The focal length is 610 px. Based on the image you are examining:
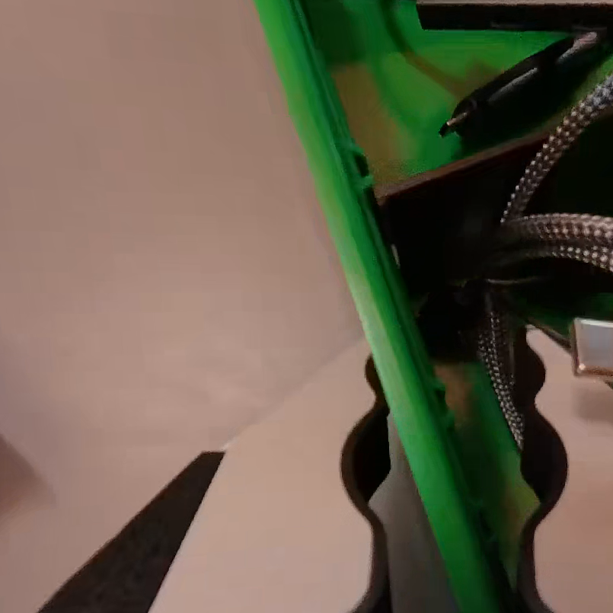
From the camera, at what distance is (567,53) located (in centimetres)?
18.6

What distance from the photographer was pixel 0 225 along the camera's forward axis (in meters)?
0.21

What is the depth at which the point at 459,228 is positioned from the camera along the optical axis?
0.467 feet

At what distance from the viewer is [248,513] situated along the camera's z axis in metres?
0.09

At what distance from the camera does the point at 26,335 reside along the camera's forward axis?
20.3cm

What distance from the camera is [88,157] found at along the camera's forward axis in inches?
8.51

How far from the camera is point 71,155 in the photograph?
217 mm

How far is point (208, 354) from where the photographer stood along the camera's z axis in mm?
194
